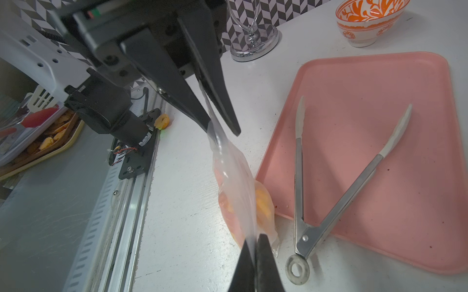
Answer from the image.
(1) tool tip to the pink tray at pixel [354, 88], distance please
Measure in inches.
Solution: About 12.4 in straight-line.
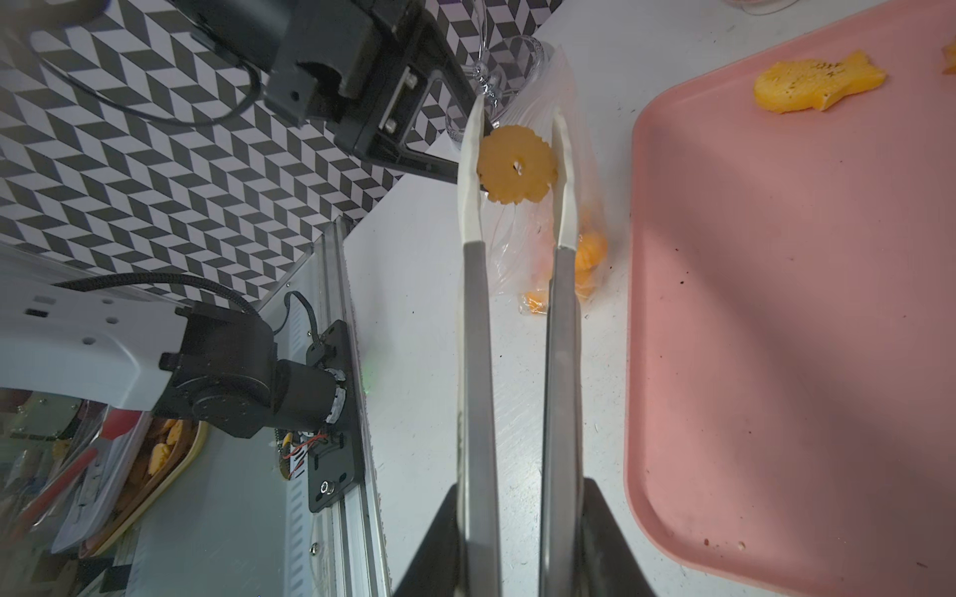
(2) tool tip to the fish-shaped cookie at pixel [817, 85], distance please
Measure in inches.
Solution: About 11.4 in straight-line.
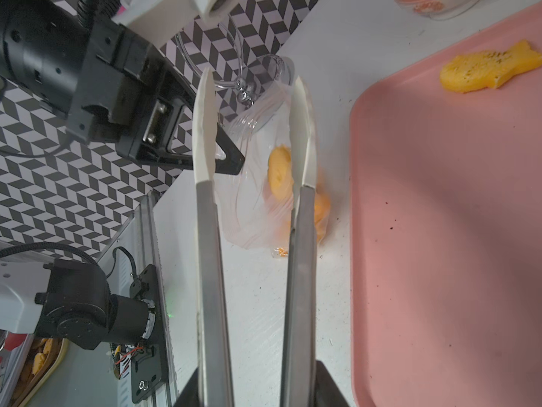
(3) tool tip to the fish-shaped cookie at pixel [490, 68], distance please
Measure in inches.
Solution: About 11.2 in straight-line.
